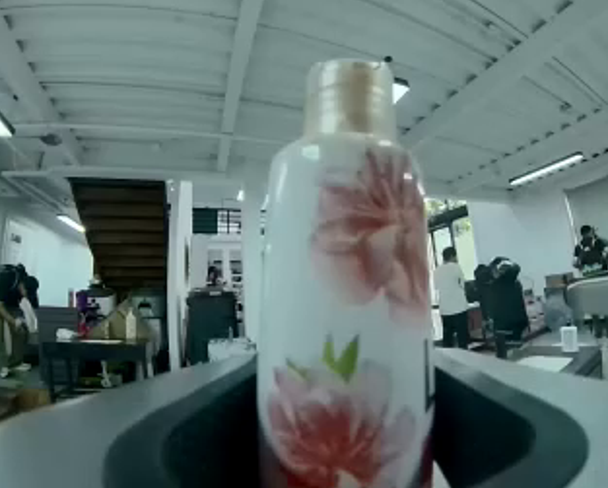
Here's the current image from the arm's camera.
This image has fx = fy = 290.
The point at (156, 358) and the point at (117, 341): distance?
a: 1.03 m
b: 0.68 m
b

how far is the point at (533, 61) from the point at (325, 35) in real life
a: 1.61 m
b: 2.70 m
a

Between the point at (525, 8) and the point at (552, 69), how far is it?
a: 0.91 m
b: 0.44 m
a

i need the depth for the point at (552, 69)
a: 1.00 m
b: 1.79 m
b

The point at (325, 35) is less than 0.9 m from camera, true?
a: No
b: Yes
a

